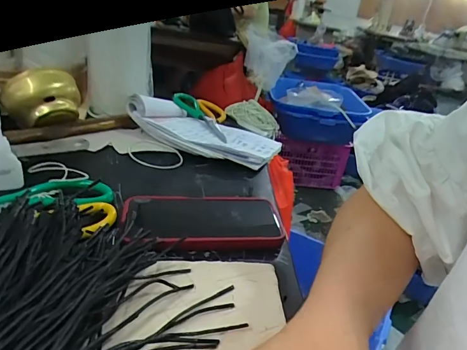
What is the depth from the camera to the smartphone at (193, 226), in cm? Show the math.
Edge pixels: (119, 222), (282, 224)
Actual size across the view ≈ 17.3 cm
Size in the image = √((282 - 119)² + (224 - 222)²) = 163 px
Focal length ≈ 380 px
Depth = focal length × actual size / size in the image = 380 × 17.3 / 163 = 40.3 cm
